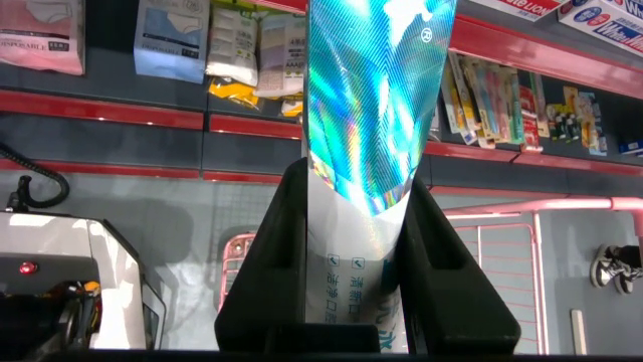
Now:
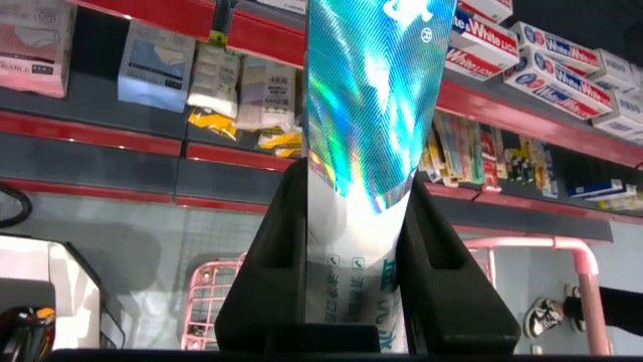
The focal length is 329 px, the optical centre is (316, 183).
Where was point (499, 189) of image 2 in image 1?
[541, 149]
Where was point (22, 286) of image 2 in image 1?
[68, 261]
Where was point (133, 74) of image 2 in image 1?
[148, 46]
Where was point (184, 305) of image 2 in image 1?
[218, 276]
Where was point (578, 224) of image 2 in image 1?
[628, 183]
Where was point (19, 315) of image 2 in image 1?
[69, 288]
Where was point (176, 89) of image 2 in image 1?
[193, 59]
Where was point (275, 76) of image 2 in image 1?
[295, 38]
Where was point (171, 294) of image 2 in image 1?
[205, 265]
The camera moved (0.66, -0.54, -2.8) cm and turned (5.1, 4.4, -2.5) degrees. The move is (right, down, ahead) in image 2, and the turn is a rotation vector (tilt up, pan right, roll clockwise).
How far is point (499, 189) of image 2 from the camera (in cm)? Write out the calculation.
Match in image 1: (541, 149)
Lens distortion: small
With the camera's turn undone = (541, 149) rotated by (-5.1, -4.4, 2.5) degrees = (506, 188)
Disparity in x = 506 - 499 = 7 px, too small to triangulate
Depth: about 102.8 cm
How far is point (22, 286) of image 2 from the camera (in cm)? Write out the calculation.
Match in image 1: (68, 261)
Lens distortion: small
With the camera's turn undone = (68, 261) rotated by (-5.1, -4.4, 2.5) degrees = (14, 286)
Disparity in x = 14 - 22 = -8 px, too small to triangulate
Depth: about 76.3 cm
